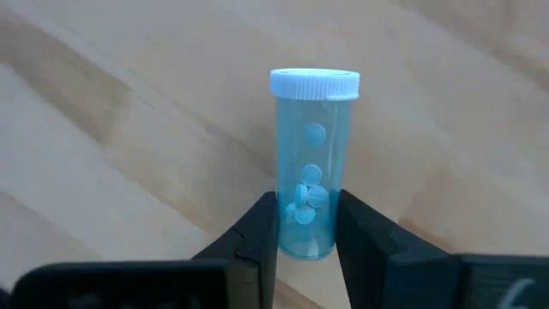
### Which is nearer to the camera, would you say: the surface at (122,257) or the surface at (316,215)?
the surface at (316,215)

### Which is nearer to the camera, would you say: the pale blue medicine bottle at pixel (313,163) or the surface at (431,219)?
the pale blue medicine bottle at pixel (313,163)

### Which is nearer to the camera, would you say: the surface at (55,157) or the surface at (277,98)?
the surface at (277,98)

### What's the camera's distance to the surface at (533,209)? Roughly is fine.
around 108 millimeters

